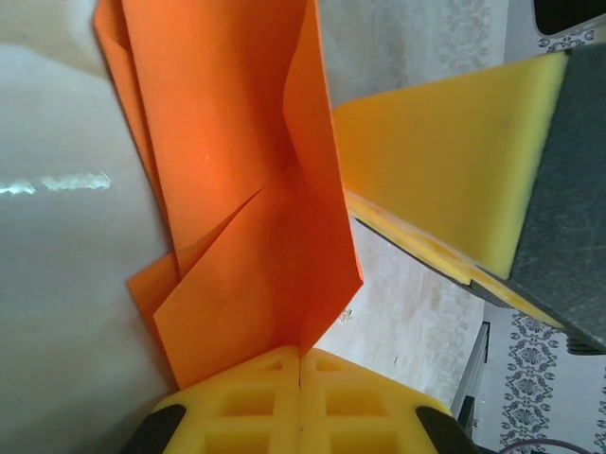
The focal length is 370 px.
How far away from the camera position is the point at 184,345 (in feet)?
0.24

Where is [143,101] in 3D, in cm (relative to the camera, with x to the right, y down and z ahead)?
(-2.5, -2.1, 6.1)

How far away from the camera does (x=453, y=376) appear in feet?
1.23

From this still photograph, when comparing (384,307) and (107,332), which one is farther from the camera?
(384,307)

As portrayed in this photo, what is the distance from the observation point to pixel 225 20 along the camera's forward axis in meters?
0.07

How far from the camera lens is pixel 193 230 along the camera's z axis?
7.2 centimetres

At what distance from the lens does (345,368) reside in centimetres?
7.8

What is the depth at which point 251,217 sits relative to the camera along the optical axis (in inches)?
3.28

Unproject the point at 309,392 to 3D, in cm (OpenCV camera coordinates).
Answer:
(0.2, 3.0, 6.9)

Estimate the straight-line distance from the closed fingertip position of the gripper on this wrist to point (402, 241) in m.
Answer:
0.04

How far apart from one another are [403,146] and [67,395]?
0.07 metres

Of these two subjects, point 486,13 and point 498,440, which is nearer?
point 486,13

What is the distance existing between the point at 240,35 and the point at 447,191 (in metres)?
0.05

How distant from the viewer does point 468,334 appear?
437mm

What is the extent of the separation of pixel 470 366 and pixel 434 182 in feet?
1.69

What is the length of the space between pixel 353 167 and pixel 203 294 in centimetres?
3.9

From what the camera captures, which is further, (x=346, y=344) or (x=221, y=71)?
(x=346, y=344)

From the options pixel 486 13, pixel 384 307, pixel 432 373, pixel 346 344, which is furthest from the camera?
pixel 486 13

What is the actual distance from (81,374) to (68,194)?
0.091 feet

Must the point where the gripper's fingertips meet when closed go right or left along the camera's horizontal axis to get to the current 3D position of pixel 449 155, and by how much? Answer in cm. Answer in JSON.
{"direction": "right", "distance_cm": 2.4}

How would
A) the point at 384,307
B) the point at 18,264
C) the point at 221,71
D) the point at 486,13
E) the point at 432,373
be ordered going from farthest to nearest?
the point at 486,13 > the point at 432,373 > the point at 384,307 > the point at 221,71 > the point at 18,264

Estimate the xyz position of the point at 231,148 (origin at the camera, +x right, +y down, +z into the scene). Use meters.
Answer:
(-0.014, -0.017, 0.078)

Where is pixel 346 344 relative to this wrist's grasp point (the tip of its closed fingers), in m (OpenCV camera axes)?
(0.018, 0.009, 0.048)

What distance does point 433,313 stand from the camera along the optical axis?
0.27 metres

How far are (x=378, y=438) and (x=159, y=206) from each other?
0.176 ft

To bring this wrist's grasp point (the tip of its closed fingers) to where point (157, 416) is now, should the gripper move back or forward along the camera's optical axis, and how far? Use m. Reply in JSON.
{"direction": "back", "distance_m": 0.033}

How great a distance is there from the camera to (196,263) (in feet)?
0.24
